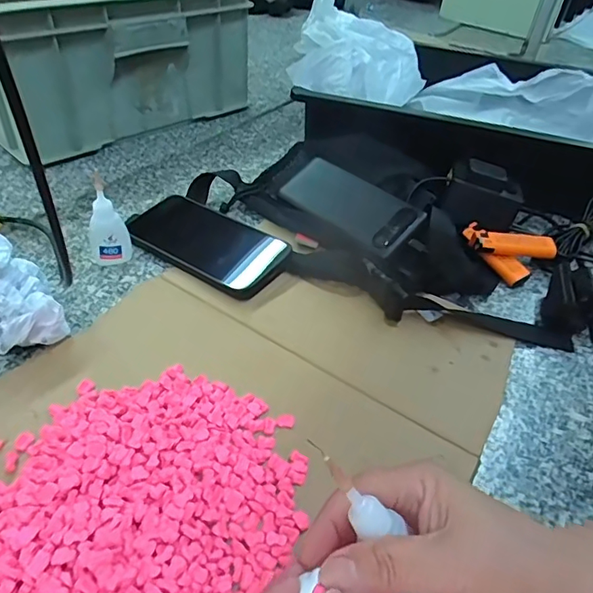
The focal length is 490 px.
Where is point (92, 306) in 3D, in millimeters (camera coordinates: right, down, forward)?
(-176, 8, 424)

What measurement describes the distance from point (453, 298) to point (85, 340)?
12.81 inches

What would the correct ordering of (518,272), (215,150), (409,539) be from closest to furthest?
(409,539) < (518,272) < (215,150)

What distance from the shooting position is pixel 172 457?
0.302 meters

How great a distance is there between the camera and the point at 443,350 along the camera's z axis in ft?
1.332

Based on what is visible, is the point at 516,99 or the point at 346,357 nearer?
the point at 346,357

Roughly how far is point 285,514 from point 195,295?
0.215 meters

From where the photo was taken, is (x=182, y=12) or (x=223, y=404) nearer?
(x=223, y=404)

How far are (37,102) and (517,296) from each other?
552mm

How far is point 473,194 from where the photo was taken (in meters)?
0.530

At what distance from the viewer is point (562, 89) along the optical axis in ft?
2.419

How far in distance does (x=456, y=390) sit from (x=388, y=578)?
0.201 meters

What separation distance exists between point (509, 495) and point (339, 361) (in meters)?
0.148

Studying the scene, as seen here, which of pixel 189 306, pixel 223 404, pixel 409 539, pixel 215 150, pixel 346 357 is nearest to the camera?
pixel 409 539

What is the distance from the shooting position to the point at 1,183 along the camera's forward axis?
557mm

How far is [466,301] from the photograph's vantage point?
1.517ft

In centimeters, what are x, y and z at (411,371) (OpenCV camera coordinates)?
(9.0, 5.9, 38.7)

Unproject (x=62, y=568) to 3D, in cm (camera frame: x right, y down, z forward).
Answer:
(-11.5, 13.4, 24.3)

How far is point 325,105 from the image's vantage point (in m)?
0.582

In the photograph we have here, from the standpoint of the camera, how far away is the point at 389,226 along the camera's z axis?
0.489 m

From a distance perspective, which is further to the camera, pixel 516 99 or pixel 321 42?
pixel 516 99

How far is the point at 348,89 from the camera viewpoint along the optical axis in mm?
586

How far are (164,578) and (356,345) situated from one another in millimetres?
219
